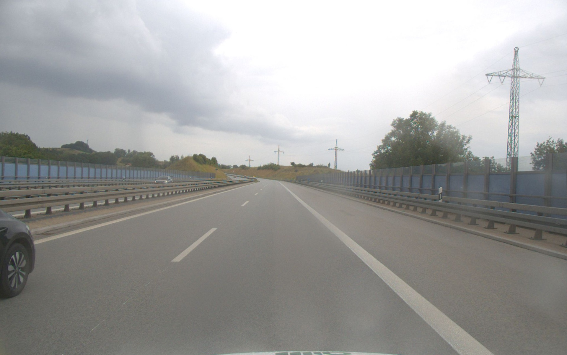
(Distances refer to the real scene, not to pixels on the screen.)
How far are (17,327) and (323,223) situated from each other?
12.1m

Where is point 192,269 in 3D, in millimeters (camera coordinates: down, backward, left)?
(1488, -7873, 1576)

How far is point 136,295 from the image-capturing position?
621cm

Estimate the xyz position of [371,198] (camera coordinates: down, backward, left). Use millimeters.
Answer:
(1608, -33135, -5789)

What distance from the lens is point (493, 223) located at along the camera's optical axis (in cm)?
1617

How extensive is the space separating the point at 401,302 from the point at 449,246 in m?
5.47

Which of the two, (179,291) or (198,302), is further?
(179,291)

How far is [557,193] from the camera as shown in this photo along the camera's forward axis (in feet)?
44.2

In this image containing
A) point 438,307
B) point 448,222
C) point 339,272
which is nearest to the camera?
point 438,307

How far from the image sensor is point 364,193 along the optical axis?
1344 inches

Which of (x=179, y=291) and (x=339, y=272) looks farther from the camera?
(x=339, y=272)

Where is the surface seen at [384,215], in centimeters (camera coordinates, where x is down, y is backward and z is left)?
(167, -2028, -412)

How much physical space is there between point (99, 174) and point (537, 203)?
55426 mm

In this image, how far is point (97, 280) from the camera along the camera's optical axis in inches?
275

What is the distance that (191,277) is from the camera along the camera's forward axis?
291 inches

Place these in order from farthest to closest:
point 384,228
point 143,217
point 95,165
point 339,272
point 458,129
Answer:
point 95,165, point 458,129, point 143,217, point 384,228, point 339,272

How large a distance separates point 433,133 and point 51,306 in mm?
43672

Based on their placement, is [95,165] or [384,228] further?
[95,165]

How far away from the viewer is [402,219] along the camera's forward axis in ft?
60.3

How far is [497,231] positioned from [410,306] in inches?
361

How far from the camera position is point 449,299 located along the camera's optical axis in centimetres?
617

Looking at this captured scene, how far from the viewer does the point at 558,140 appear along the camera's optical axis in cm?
7368

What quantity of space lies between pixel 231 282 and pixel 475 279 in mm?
3764
